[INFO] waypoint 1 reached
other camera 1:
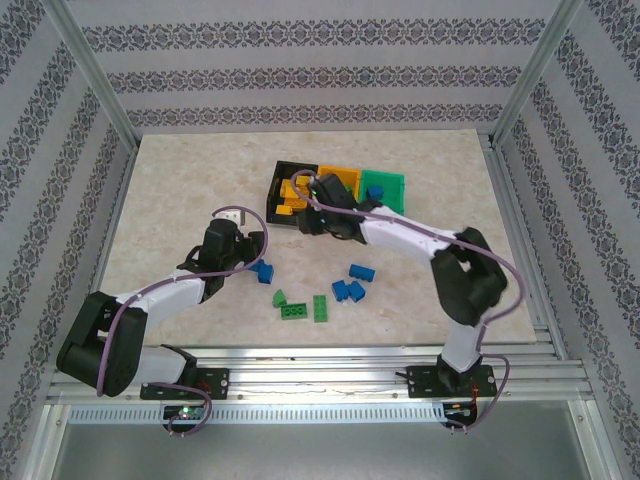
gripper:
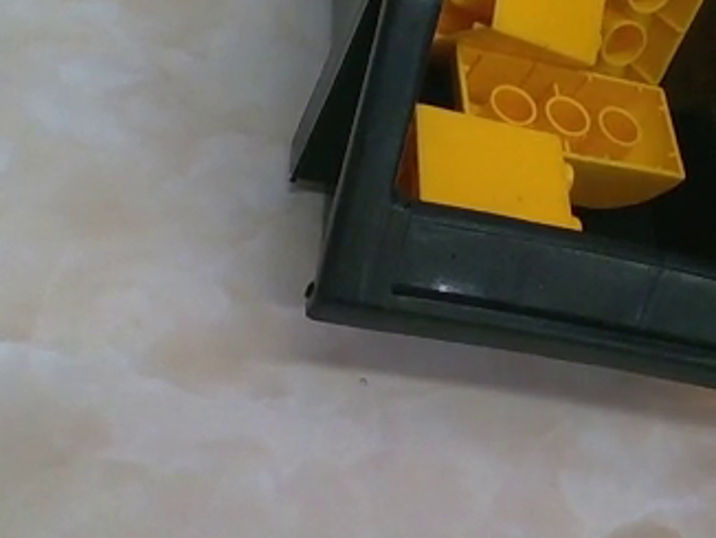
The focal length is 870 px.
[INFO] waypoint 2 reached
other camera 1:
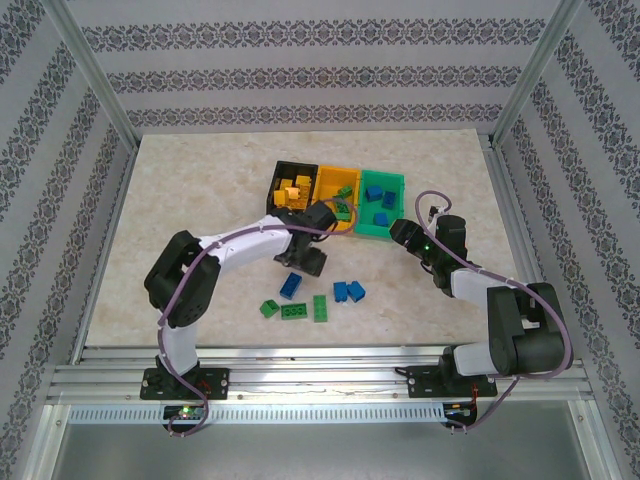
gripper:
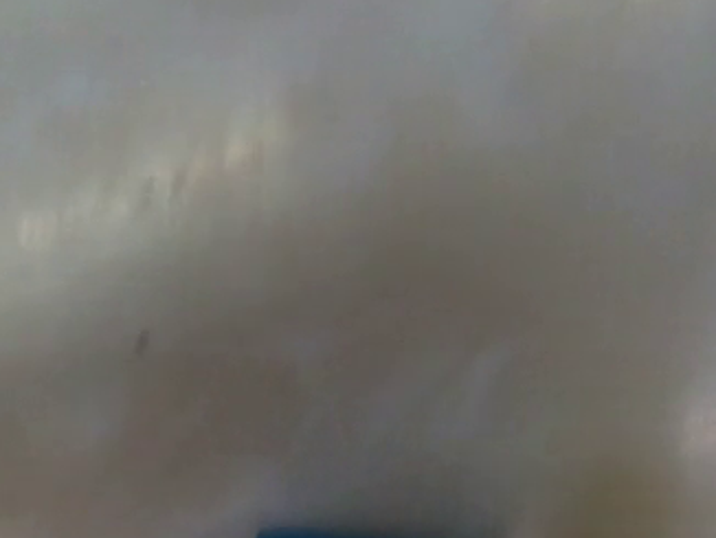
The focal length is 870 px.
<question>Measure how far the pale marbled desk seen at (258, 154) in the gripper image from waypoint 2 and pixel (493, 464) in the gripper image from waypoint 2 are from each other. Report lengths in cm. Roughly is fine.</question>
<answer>5</answer>
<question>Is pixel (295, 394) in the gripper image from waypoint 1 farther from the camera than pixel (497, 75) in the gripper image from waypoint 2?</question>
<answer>Yes.</answer>
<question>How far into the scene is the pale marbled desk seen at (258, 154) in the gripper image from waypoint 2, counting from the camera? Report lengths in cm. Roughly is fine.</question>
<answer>10</answer>
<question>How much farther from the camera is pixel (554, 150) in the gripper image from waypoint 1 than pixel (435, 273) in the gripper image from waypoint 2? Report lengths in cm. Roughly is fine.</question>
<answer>12</answer>
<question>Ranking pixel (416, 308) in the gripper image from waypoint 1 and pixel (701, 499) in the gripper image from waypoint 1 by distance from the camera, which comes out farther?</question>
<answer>pixel (701, 499) in the gripper image from waypoint 1</answer>
